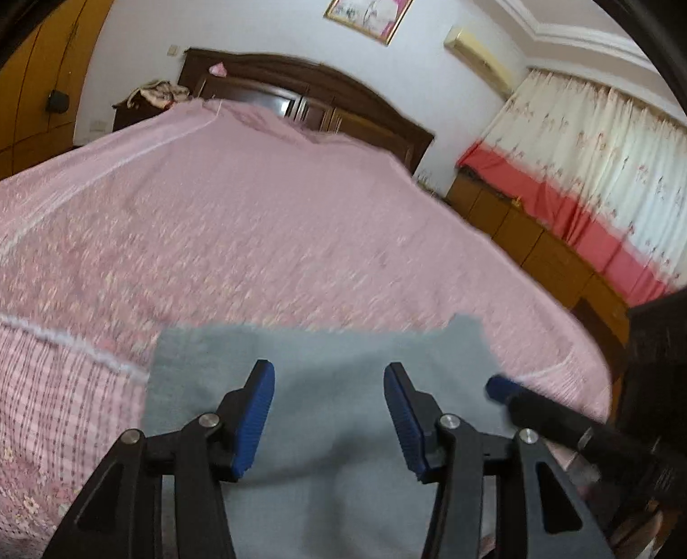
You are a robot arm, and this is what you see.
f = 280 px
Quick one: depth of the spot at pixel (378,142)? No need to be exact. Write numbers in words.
Two hundred four centimetres.

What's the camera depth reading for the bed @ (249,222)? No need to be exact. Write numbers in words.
Thirty-four centimetres.

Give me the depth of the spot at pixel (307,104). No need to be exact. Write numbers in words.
One hundred seventy-three centimetres.

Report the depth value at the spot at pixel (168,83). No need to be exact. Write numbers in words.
One hundred sixteen centimetres.

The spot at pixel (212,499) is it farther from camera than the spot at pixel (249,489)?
No.

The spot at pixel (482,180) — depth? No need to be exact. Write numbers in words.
Two hundred twenty-two centimetres.

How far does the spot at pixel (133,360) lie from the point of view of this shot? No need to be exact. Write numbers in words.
Thirteen centimetres.

